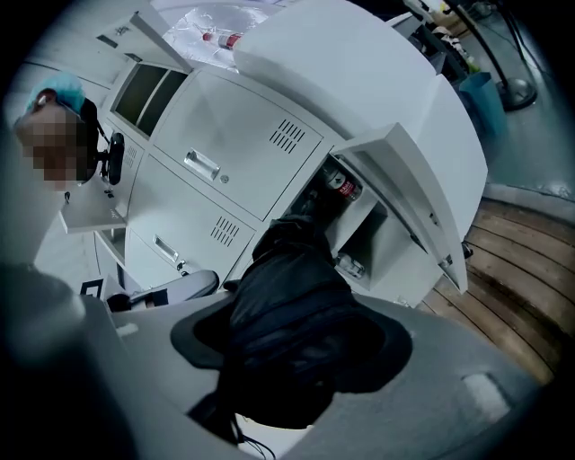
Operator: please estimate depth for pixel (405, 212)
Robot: Somewhere near 217 millimeters.
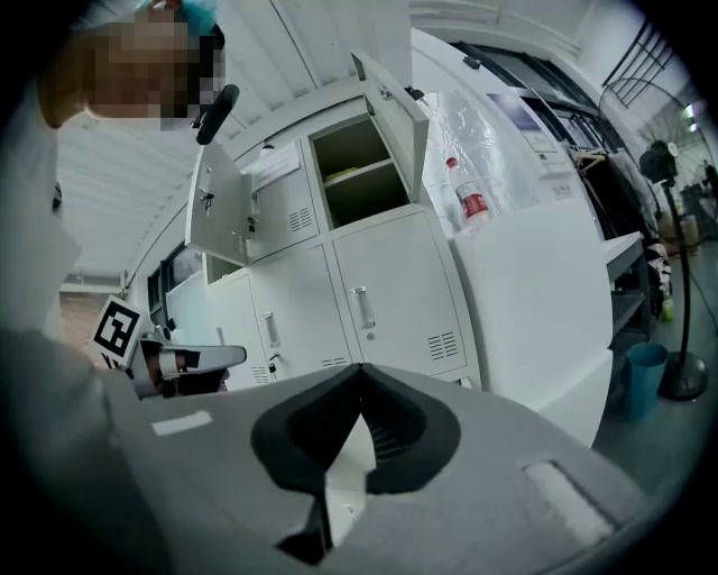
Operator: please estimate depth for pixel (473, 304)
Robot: Somewhere near 375 millimeters.
